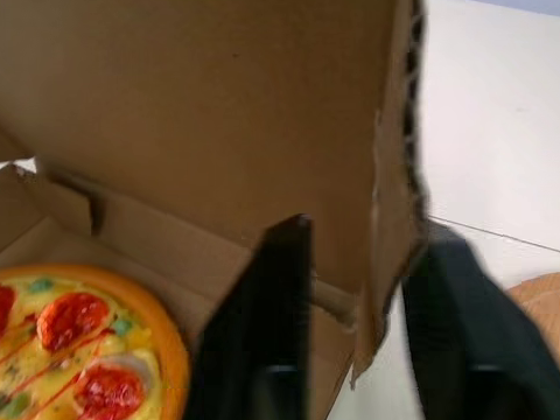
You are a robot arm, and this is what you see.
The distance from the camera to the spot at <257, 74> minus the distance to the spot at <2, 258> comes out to -7.5 inches.
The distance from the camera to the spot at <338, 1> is 2.7 inches.
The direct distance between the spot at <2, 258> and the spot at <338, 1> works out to 11.2 inches.
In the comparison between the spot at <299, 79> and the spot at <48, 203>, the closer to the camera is the spot at <299, 79>.
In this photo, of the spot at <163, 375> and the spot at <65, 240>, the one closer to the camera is the spot at <163, 375>.
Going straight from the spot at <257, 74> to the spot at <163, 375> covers 6.6 inches.
